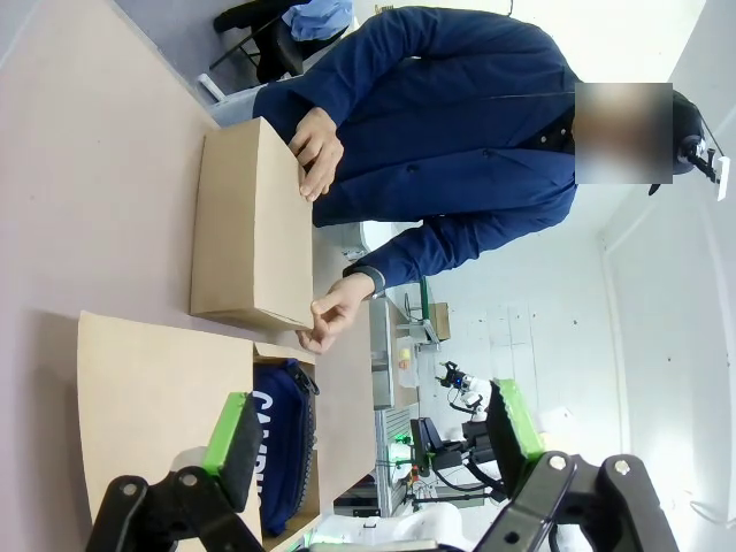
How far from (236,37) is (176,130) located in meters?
1.951

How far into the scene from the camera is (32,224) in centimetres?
24.2

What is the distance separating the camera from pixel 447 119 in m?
0.688

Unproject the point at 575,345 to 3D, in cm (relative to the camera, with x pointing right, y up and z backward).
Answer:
(179.1, -54.9, -327.1)

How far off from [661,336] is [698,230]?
0.860 meters

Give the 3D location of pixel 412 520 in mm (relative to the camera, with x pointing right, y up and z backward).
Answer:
(112, -608, -941)

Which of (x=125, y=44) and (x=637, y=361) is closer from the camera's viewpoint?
(x=125, y=44)

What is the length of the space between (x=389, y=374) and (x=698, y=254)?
2.031 meters

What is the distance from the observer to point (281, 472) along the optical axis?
0.439 m

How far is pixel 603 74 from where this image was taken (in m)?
2.062

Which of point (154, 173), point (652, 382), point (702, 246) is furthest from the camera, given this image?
point (652, 382)

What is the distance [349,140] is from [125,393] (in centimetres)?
61.0

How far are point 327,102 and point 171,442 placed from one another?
0.527 meters

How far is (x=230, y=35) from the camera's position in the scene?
1.875 m

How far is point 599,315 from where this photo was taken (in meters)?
3.270

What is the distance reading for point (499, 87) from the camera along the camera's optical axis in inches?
25.49

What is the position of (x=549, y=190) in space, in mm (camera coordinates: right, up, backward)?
(339, 172, -719)

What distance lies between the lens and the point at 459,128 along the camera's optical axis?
27.12 inches

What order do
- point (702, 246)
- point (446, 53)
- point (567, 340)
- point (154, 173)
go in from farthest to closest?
point (567, 340), point (702, 246), point (446, 53), point (154, 173)

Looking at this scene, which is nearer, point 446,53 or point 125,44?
point 125,44

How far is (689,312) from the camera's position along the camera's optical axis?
2110 mm

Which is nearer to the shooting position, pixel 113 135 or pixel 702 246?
pixel 113 135

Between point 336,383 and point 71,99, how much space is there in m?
0.761
